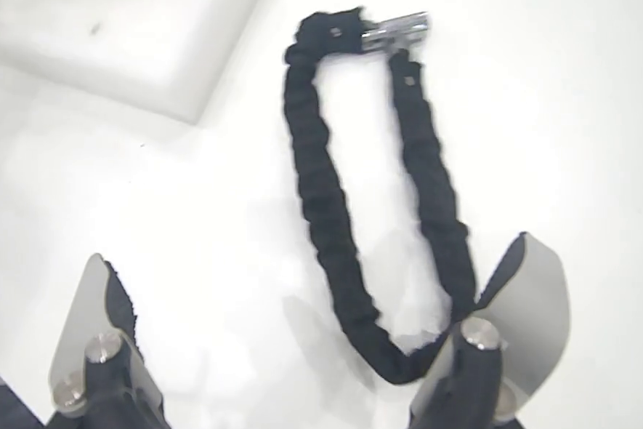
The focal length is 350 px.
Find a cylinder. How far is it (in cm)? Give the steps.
Location: (399, 28)
Edges: (362, 43), (430, 27)
Apparent size = sqrt((430 - 362)^2 + (43 - 27)^2) = 70 px
Actual size: about 5.2 cm
Distance from the camera = focal length * actual size / apparent size = 350 * 5.2 / 70 = 26.0 cm
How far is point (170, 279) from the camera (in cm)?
25.8
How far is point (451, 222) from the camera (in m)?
0.222
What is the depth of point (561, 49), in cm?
24.8
